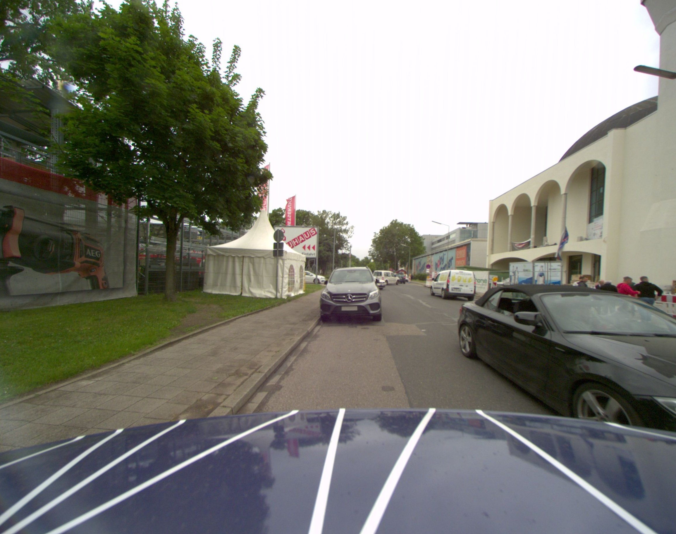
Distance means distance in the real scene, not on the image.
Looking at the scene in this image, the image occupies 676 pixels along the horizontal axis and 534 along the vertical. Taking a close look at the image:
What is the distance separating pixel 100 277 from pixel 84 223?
5.97 ft

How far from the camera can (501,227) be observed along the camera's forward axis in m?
35.0

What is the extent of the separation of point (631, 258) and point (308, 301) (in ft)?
68.5

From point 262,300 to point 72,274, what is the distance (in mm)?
6310

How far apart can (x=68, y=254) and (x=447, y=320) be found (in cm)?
1218

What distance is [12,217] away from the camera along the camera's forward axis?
22.6 feet

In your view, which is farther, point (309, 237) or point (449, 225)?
point (449, 225)

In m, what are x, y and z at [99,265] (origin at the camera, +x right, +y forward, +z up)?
(-7.97, 9.07, 0.03)

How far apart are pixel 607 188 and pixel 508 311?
72.6ft

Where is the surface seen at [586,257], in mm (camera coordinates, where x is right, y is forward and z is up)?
(20719, 21909, 790)

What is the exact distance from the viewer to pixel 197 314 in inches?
344

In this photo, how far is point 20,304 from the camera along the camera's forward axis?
697cm

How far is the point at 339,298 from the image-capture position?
775cm

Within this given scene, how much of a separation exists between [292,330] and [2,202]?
7650 millimetres

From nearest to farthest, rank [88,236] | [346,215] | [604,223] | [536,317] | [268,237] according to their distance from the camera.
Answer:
[536,317]
[88,236]
[268,237]
[604,223]
[346,215]

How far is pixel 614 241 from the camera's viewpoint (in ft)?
58.5

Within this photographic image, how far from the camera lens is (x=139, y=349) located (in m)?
4.91

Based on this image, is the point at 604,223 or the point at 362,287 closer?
the point at 362,287

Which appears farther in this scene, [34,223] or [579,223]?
[579,223]

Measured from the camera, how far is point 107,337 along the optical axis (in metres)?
5.58

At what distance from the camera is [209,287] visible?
43.4 feet

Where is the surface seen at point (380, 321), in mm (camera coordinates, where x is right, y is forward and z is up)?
(1287, 8064, -1667)

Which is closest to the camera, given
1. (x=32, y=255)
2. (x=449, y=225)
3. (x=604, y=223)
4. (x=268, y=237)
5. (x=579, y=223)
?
(x=32, y=255)
